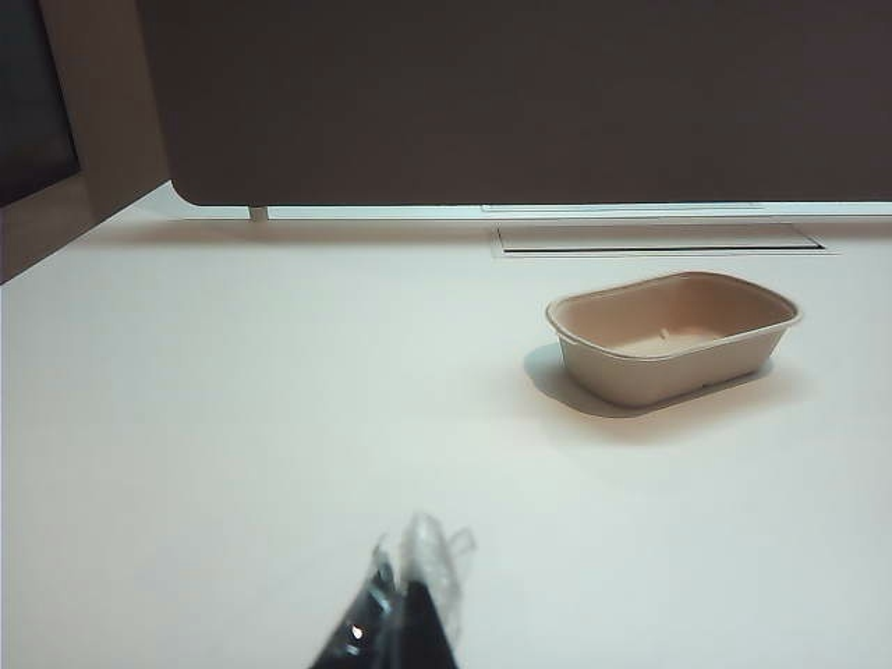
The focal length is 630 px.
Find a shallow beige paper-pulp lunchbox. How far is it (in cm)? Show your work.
Position in the image: (646, 342)
Opposite edges: (564, 359), (797, 309)
Size in the image = sqrt((797 - 564)^2 + (359 - 309)^2) = 238 px
Physical size ≈ 18.1 cm
Depth = focal length * physical size / size in the image = 630 * 18.1 / 238 = 47.9 cm
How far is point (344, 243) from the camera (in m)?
0.77
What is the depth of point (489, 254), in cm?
73.1
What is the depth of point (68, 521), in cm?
34.2
